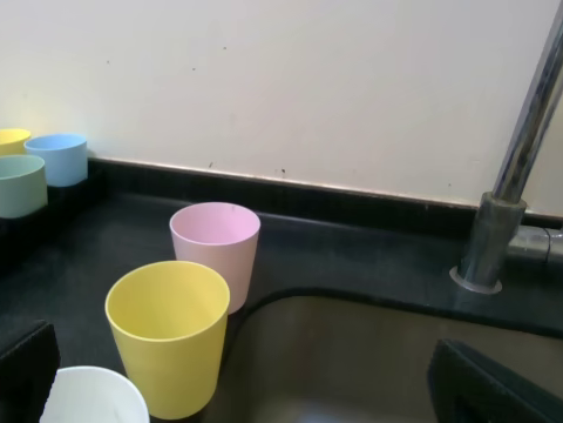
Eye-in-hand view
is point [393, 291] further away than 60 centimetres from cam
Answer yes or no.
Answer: No.
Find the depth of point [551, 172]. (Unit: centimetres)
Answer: Roughly 47.0 centimetres from the viewpoint.
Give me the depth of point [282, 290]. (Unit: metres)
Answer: Somewhere near 0.379 metres.
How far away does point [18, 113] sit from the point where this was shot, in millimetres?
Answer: Looks like 531 millimetres.
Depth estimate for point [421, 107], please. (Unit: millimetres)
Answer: Maybe 450 millimetres.
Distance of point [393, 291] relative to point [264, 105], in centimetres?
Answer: Roughly 26.0 centimetres in a straight line.
